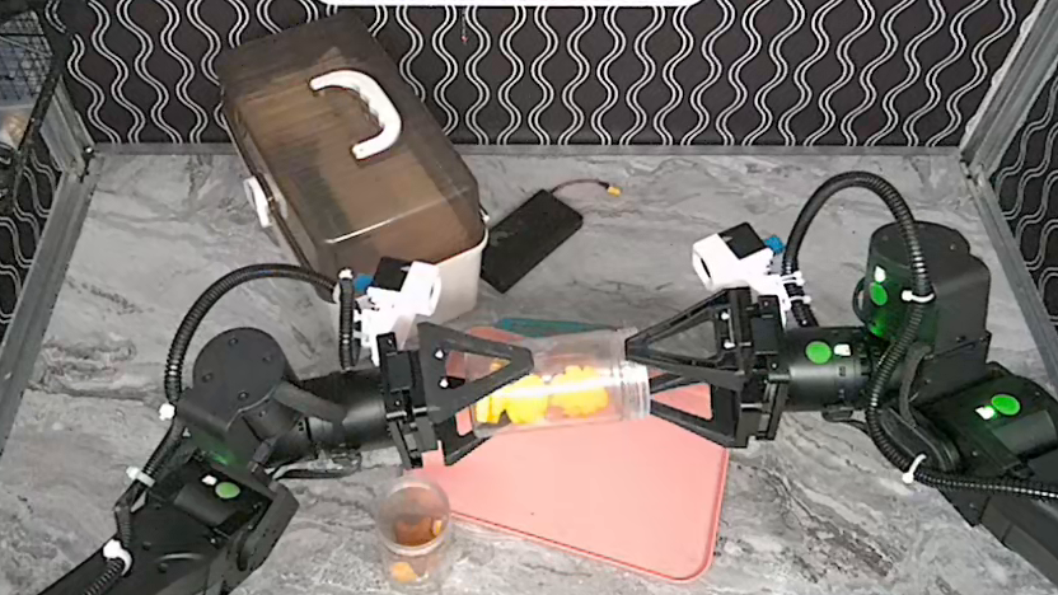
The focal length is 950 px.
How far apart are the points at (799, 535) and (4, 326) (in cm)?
90.4
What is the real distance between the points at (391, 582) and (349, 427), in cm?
30.5
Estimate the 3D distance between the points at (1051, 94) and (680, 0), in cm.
52.5
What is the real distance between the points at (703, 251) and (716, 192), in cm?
52.1
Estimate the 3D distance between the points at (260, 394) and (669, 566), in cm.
48.4
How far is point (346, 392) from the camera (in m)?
0.64
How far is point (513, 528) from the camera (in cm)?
90.9
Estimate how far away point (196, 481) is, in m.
0.62
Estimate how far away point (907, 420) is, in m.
0.57
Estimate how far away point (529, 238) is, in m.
1.12
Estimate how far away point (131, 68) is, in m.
1.18
